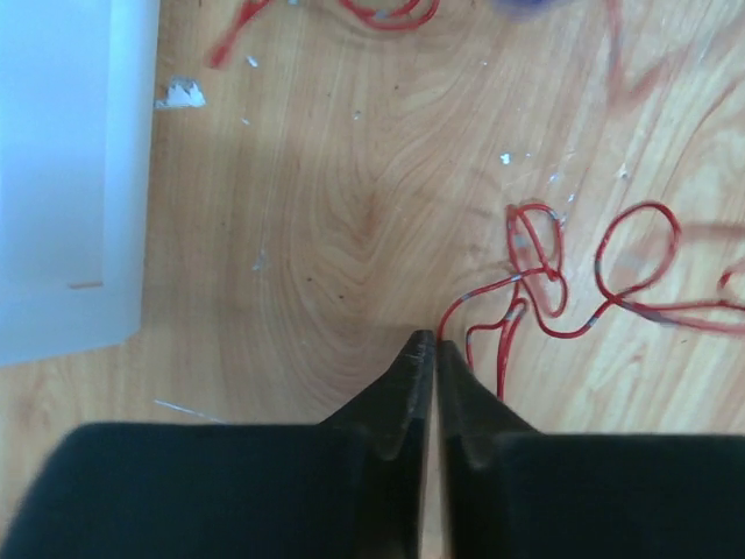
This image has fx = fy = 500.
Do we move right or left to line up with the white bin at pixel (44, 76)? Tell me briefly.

Going by the photo, left.

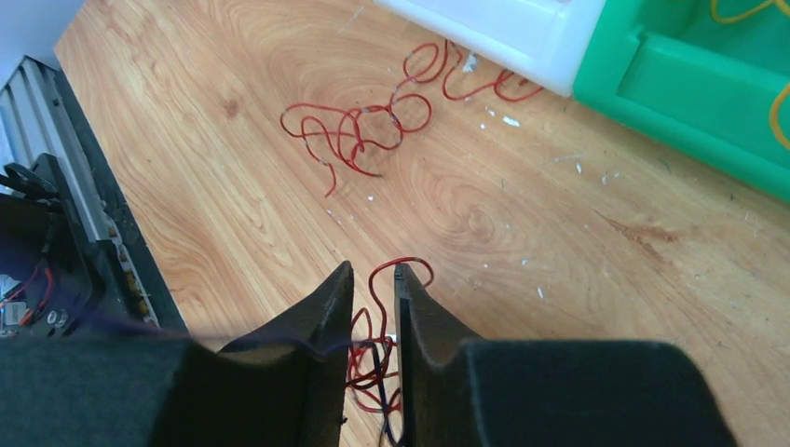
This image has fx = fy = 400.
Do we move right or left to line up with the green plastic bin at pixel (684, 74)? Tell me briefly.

Going by the photo, right.

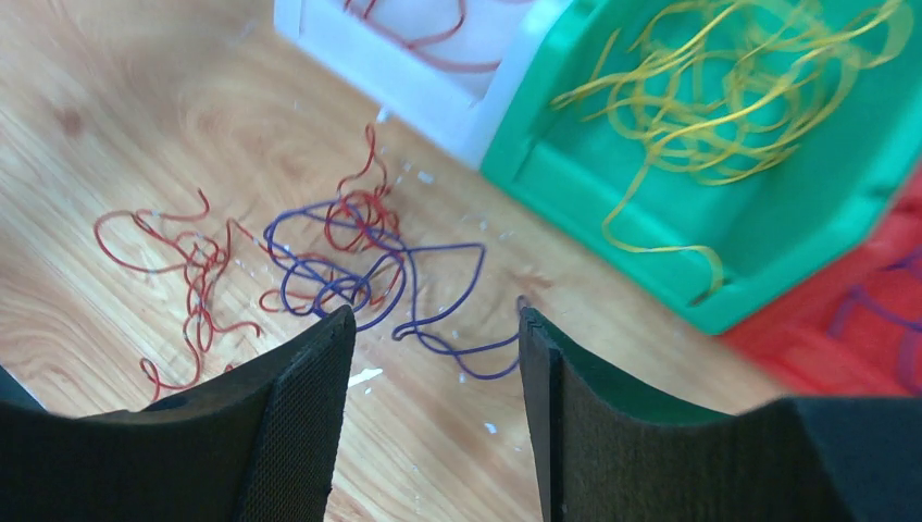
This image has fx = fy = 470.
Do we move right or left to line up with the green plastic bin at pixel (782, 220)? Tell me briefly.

Going by the photo, right.

